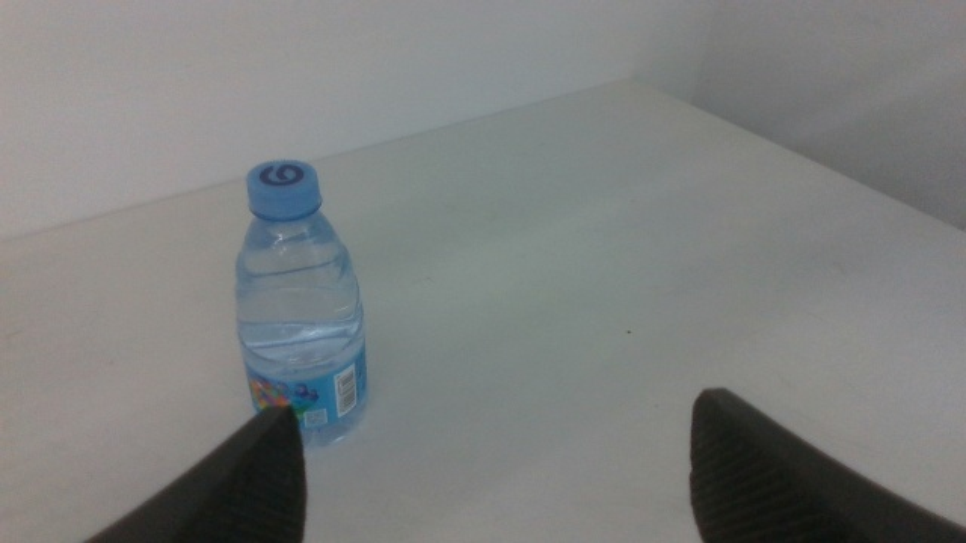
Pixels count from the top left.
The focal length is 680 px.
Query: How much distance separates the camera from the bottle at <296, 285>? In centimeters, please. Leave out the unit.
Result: 32.4
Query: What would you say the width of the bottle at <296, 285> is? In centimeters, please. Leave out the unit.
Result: 5.9
